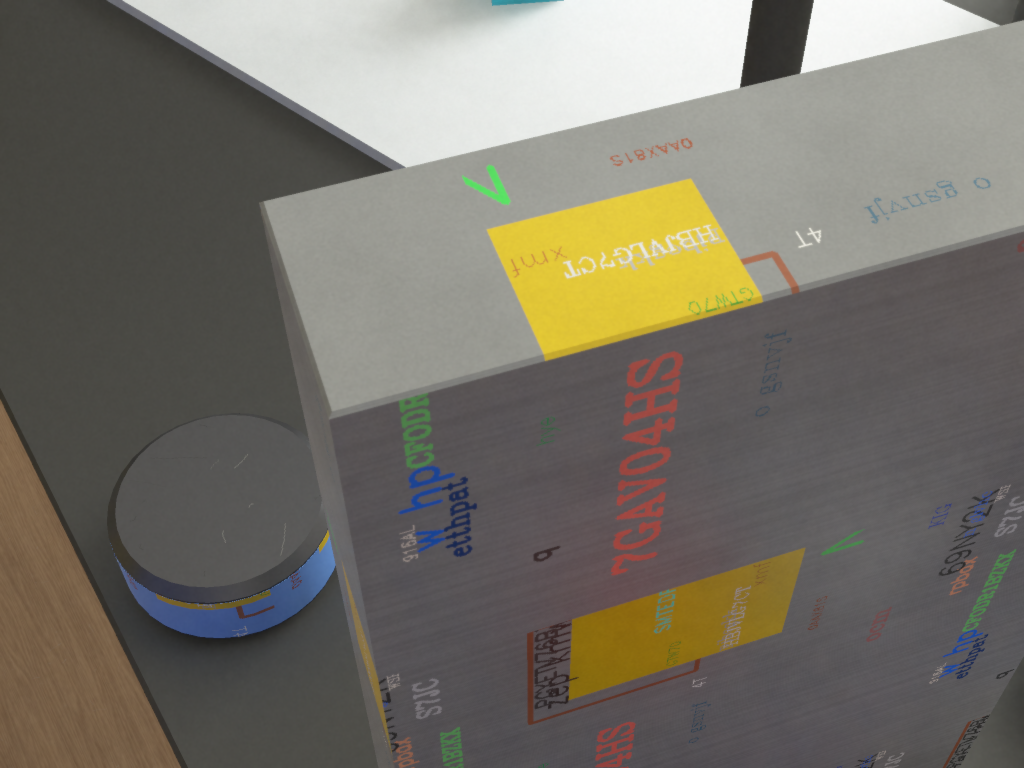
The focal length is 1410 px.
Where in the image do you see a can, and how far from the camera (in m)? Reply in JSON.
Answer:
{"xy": [222, 526], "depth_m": 0.518}

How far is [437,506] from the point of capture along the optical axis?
254 millimetres

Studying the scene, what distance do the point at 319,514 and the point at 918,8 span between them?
1.446 ft

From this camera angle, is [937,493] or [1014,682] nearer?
[937,493]

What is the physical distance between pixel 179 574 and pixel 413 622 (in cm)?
24.6

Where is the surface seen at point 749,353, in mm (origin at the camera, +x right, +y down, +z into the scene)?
(42, -5, 249)

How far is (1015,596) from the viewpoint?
1.237 feet

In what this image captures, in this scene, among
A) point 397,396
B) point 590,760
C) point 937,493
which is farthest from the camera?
point 590,760

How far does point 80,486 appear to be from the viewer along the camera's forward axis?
1.879 feet

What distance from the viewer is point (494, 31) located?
2.428ft

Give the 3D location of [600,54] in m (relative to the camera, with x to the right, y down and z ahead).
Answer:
(0.046, -0.170, 0.727)

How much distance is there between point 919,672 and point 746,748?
53 millimetres

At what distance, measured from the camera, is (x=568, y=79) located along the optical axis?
0.715 m

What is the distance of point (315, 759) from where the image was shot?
499 mm

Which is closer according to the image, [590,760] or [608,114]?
[590,760]

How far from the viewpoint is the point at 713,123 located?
0.872 ft

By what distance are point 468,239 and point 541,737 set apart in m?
0.149

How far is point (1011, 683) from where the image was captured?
0.514 m
